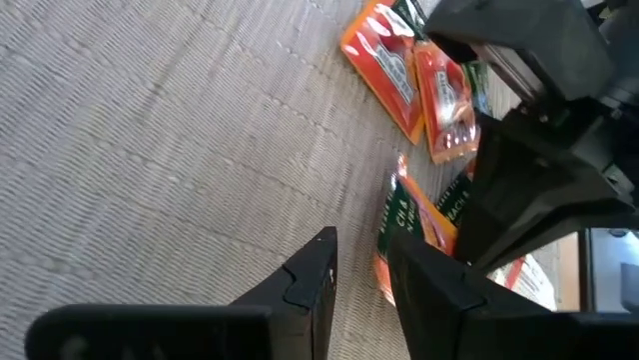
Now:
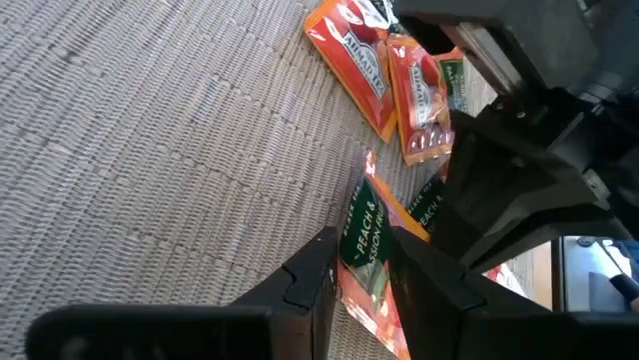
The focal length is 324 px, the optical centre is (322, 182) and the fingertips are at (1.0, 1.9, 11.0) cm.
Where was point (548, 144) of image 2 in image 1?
[569, 146]
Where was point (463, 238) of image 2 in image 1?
[490, 231]
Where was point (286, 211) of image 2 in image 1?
[330, 211]
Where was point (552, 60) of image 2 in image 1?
[572, 78]
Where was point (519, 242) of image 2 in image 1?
[543, 234]
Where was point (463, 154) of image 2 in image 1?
[489, 155]
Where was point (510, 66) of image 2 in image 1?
[533, 76]
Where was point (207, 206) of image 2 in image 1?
[267, 209]
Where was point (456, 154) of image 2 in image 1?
[483, 154]
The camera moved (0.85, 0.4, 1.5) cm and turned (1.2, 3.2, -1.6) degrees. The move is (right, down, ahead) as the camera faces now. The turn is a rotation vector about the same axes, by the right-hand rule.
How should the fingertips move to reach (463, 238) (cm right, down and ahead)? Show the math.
Same point in image 1: (490, 231)
Lens distortion: small
With the camera's turn undone = (490, 231) rotated by (-1.2, -3.2, 1.6) degrees = (467, 241)
Parallax in x = 467 - 463 = 4 px, too small to triangulate
Depth: about 14.7 cm
Right of the camera = (x - centre x) * depth / focal length = (463 - 322) * 14.7 / 324 = 6.4 cm
Down from the camera = (y - centre y) * depth / focal length = (238 - 182) * 14.7 / 324 = 2.5 cm
Offset = (right, down, depth) - fingertips = (6.4, 2.5, 14.7) - (1.0, 1.9, 11.0) = (5.4, 0.6, 3.7) cm
Would closing now pinch that exact spot? no
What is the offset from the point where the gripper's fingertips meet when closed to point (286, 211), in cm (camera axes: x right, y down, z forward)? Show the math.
Same point in image 1: (330, 211)
Lens distortion: small
With the camera's turn undone = (330, 211) rotated by (-1.2, -3.2, 1.6) degrees = (311, 218)
Parallax in x = 311 - 286 = 25 px
Pixels from centre = 311 - 322 = -11 px
Depth = (focal length * move right - pixels from centre * move ahead) / parallax = (324 * 0.85 - (-11) * 1.5) / 25 = (275.4 - (-16.5)) / 25 = 291.9 / 25 = 11.7 cm
Right of the camera = (x - centre x) * depth / focal length = (286 - 322) * 11.7 / 324 = -1.3 cm
Down from the camera = (y - centre y) * depth / focal length = (211 - 182) * 11.7 / 324 = 1.0 cm
Offset = (right, down, depth) - fingertips = (-1.3, 1.0, 11.7) - (1.0, 1.9, 11.0) = (-2.3, -0.9, 0.7) cm
Would closing now pinch that exact spot? maybe
